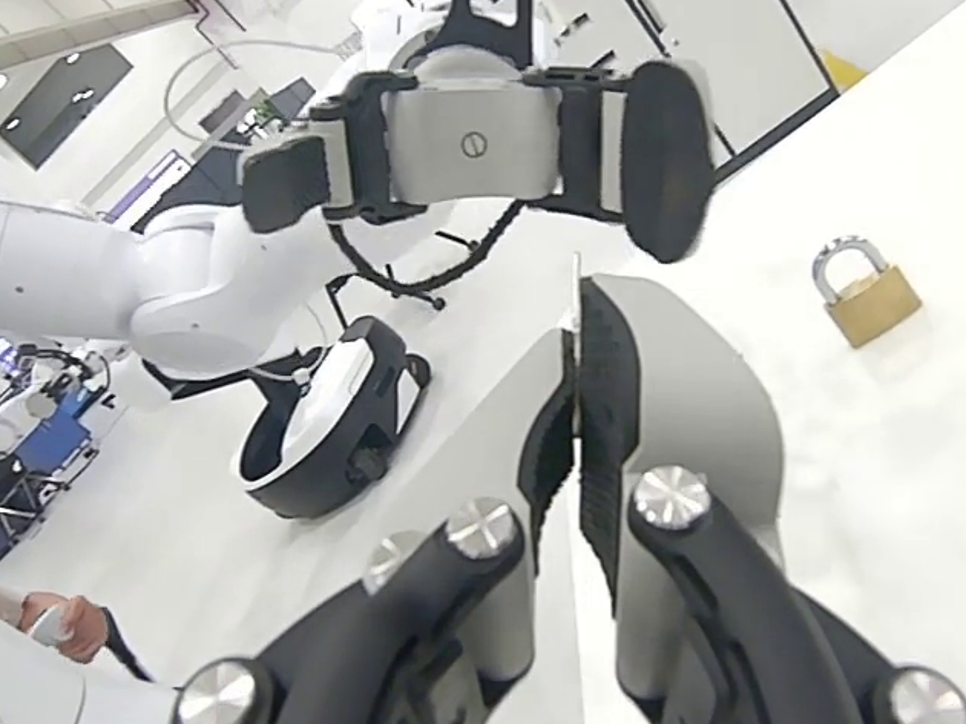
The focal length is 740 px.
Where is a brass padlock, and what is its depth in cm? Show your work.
Position in the image: (867, 309)
Opposite edges: (827, 308), (891, 265)
Size in pixels = sqrt((891 - 827)^2 + (308 - 265)^2) = 77 px
Real size: about 4.0 cm
Distance from the camera = focal length * real size / size in pixels = 740 * 4.0 / 77 = 38.4 cm
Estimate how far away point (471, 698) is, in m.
0.088
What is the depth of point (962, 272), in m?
0.396
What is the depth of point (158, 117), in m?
5.790
